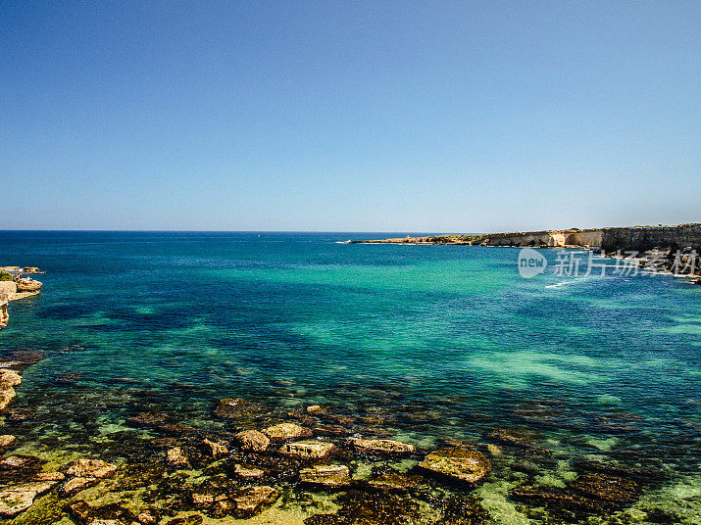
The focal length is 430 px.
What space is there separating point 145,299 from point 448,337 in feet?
94.2

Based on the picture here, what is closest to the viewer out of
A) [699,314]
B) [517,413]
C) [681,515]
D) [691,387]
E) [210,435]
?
[681,515]

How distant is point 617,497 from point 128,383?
17.4 meters

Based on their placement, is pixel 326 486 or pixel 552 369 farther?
pixel 552 369

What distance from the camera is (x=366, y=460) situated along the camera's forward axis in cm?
1159

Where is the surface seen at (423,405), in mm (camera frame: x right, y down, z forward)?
(2701, 5374, 15961)

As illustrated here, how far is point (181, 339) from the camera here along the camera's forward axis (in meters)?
25.5

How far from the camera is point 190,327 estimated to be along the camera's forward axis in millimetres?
28544

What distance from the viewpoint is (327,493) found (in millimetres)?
10184

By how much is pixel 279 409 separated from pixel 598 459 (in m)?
10.0

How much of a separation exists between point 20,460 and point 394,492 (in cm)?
981

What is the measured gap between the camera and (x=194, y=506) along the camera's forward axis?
31.1 feet

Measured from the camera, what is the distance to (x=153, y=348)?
2343 cm

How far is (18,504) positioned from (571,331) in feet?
97.7

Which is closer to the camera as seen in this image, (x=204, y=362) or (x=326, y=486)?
(x=326, y=486)

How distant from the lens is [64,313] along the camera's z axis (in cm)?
3236

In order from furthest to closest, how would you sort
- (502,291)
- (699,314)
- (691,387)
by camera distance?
1. (502,291)
2. (699,314)
3. (691,387)

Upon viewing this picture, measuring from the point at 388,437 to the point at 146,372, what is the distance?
475 inches

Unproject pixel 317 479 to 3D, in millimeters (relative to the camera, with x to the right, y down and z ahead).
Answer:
(-837, 5425, 10616)

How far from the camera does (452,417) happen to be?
49.0 ft

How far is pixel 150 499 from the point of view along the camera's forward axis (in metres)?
9.71

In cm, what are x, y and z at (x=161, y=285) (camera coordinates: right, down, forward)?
(-2236, 275, 4992)

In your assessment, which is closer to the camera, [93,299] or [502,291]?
[93,299]
